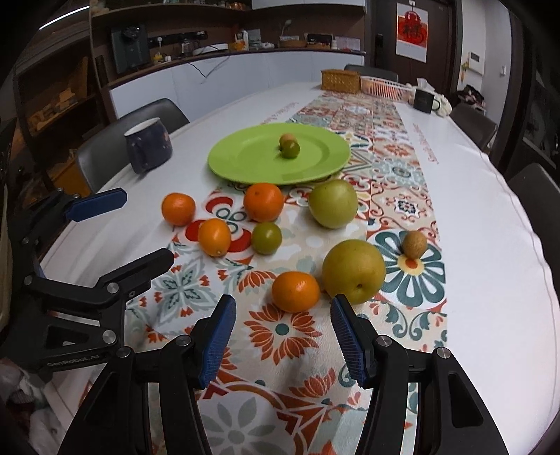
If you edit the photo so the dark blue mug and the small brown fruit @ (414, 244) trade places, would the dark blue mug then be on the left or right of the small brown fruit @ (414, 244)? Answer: right
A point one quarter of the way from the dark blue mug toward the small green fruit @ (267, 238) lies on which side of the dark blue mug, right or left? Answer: right
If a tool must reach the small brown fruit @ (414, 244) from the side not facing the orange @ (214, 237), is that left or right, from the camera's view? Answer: right
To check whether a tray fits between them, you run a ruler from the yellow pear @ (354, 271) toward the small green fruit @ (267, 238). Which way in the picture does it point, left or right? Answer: left
